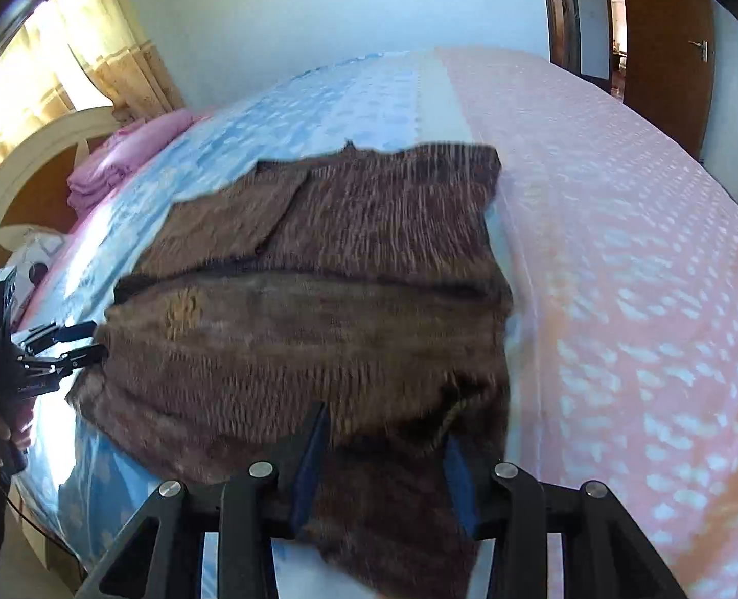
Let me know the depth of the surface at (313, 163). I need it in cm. It's about 34 centimetres away.
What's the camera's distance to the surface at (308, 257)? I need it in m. I'd say 0.22 metres.
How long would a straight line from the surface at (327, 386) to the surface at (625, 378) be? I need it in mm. I'd say 161 millimetres.
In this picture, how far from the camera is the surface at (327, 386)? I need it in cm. I'd say 16 centimetres.
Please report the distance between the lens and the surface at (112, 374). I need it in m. Estimated at 0.22 metres.
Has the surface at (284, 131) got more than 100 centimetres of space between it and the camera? no
